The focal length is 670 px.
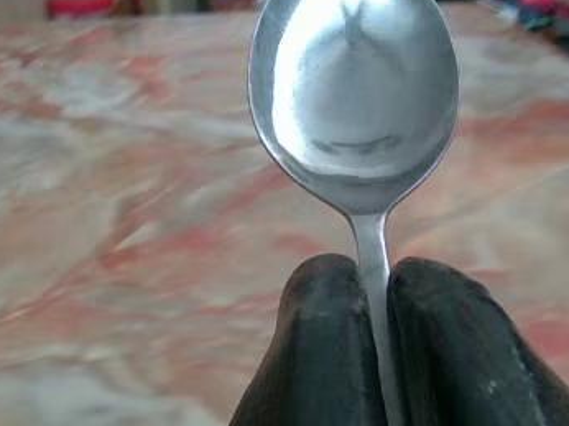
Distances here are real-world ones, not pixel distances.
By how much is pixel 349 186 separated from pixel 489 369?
2.32 inches

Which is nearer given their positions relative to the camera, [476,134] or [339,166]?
[339,166]

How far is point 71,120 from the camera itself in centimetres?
48.8

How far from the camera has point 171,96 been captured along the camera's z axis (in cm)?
52.6

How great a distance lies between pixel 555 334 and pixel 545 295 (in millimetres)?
26

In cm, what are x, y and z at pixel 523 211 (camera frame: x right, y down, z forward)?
(12.4, 0.0, 33.8)

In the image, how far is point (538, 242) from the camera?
0.312 metres

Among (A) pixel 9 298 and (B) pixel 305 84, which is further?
(A) pixel 9 298

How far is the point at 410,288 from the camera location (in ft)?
0.284

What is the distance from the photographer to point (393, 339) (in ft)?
0.292

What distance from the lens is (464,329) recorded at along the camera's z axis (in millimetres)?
72

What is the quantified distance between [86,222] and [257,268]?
10.4 cm

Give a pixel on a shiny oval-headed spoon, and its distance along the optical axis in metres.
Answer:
(356, 78), 0.125 metres

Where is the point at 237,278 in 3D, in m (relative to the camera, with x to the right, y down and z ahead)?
(-0.021, 0.030, 0.298)

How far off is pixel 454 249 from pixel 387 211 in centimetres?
20.2

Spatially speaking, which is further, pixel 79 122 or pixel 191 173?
pixel 79 122

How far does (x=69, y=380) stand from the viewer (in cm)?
24.5

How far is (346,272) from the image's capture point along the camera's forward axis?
92 mm
